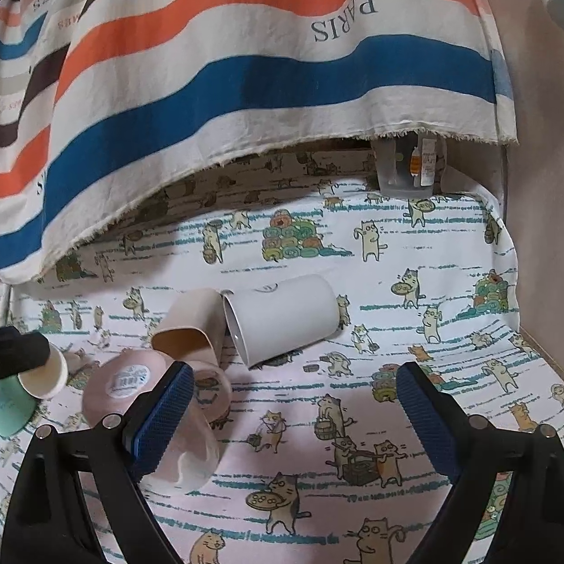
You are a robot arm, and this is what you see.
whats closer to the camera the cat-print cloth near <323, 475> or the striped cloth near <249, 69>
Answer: cat-print cloth
